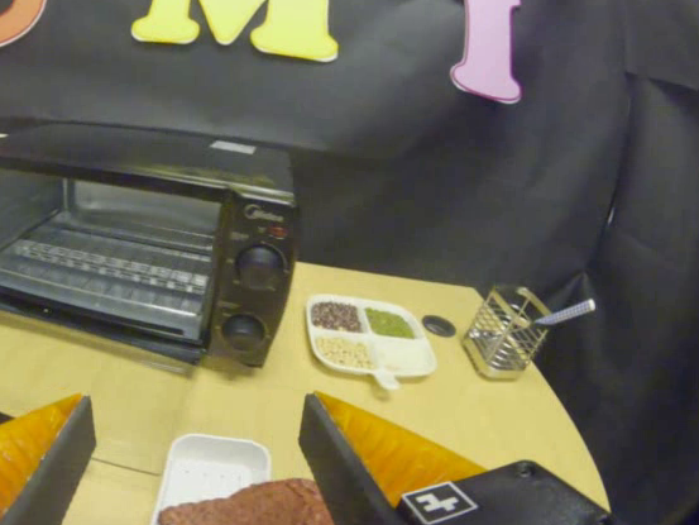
[INFO] depth at the black toaster oven located at (x=129, y=238): 459 mm
[INFO] depth to the small dark disc located at (x=439, y=328): 555 mm
[INFO] camera depth of the spot at pixel (x=286, y=281): 329 mm
[INFO] estimated depth of the spot at pixel (x=239, y=424): 314 mm
[INFO] the spot at pixel (x=320, y=252) z-depth: 747 mm
[INFO] est. distance the small dark disc located at (x=439, y=328) to the spot at pixel (x=255, y=165): 352 mm
[INFO] camera distance the spot at pixel (x=295, y=332) minus the spot at pixel (x=259, y=424): 144 mm
[INFO] depth diff the spot at pixel (x=255, y=165) - the spot at pixel (x=176, y=516): 198 mm
